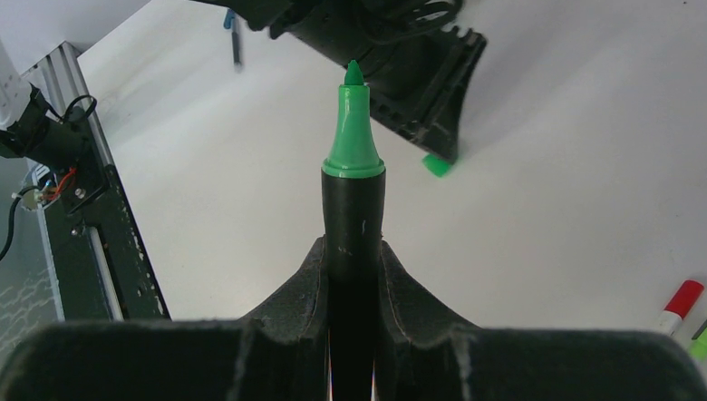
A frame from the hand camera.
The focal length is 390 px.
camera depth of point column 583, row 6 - 16.5 inches
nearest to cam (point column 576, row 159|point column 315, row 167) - point column 576, row 159
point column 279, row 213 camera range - 17.2 inches
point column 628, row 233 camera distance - 12.6 inches
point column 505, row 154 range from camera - 15.0 inches
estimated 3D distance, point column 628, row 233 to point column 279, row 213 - 13.1 inches
